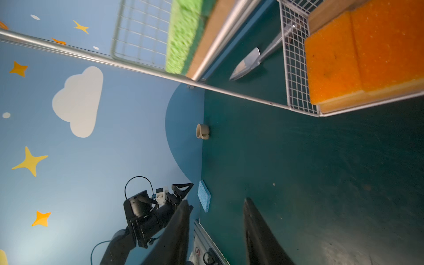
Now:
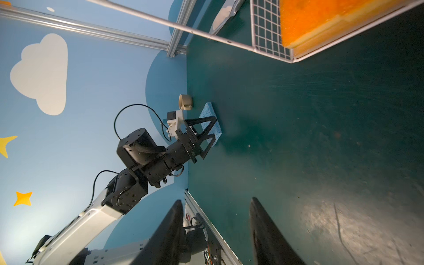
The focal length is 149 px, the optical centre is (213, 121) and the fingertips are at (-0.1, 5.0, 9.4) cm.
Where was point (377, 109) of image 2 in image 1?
[404, 170]
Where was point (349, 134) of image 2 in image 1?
[379, 188]
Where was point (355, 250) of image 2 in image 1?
out of view
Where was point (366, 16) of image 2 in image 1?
[387, 94]
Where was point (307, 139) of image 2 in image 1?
[337, 187]
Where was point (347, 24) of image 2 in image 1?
[371, 97]
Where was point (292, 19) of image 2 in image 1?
[319, 84]
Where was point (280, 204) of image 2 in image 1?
[309, 249]
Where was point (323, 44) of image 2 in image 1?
[349, 107]
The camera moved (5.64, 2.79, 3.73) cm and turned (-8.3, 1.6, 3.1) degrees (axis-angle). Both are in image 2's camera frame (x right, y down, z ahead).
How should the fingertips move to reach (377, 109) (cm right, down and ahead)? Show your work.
Match in image 1: (404, 170)
Lens distortion: small, but non-square pixels can throw off triangulation
Depth ~ 14.9 cm
Right of the camera ~ 16.4 cm
Down from the camera ~ -1.0 cm
Offset = (right, down, depth) - fingertips = (16.4, -1.0, 14.9) - (-0.1, 5.0, 9.4) = (16.5, -6.0, 5.5) cm
Between the fingers? no
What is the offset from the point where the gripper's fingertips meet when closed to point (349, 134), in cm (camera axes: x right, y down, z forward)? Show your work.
Match in image 1: (379, 188)
Lens distortion: small, but non-square pixels can throw off triangulation
Depth ~ 16.9 cm
Right of the camera = (x - centre x) * depth / focal length = (349 - 213) * 16.9 / 149 = 15.4 cm
Down from the camera = (y - centre y) * depth / focal length = (134 - 121) * 16.9 / 149 = 1.5 cm
Offset = (right, down, depth) - fingertips = (15.4, 1.5, 16.9) - (-0.1, 5.0, 9.4) = (15.5, -3.5, 7.5) cm
Between the fingers? no
